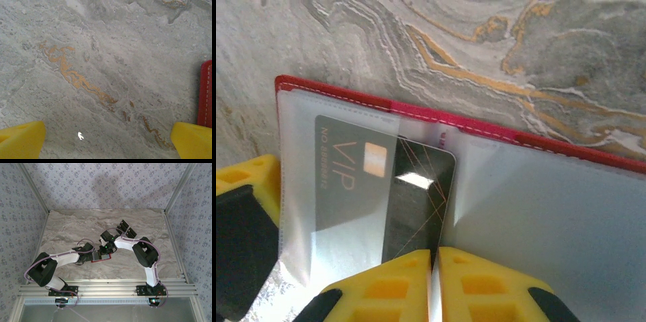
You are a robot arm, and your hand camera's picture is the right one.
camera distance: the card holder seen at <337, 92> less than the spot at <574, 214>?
no
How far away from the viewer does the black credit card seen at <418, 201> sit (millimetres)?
93
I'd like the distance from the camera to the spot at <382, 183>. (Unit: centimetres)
9.8
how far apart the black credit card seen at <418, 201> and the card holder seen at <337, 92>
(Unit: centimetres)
5.3
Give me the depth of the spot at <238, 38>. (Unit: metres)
0.128
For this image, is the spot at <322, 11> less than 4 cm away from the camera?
no
